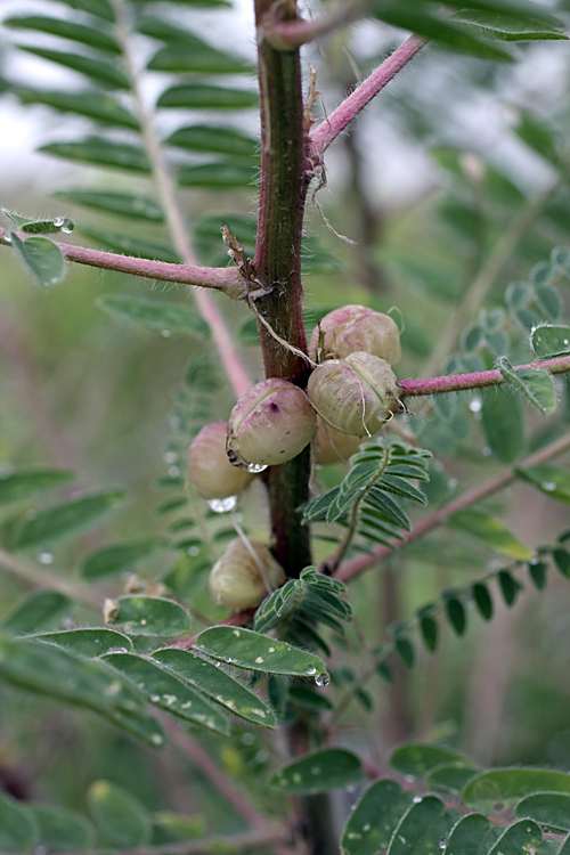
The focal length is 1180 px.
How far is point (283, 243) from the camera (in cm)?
20.7
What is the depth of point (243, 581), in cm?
24.4
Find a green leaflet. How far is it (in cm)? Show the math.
Pixel: (259, 652)
Opposite edges: (197, 637), (325, 670)
Apparent span = sqrt((325 - 197)**2 + (670 - 637)**2) = 132 px
Real span ~ 2.4 cm
Distance from the camera = focal length * real span / apparent span = 1180 * 2.4 / 132 = 21.5 cm
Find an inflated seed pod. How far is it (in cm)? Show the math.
Pixel: (355, 393)
Opposite edges: (308, 385), (402, 405)
Apparent span = sqrt((402 - 308)**2 + (405 - 385)**2) = 96 px
Real span ~ 1.7 cm
Distance from the camera = focal length * real span / apparent span = 1180 * 1.7 / 96 = 20.9 cm
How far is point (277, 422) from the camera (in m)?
0.214
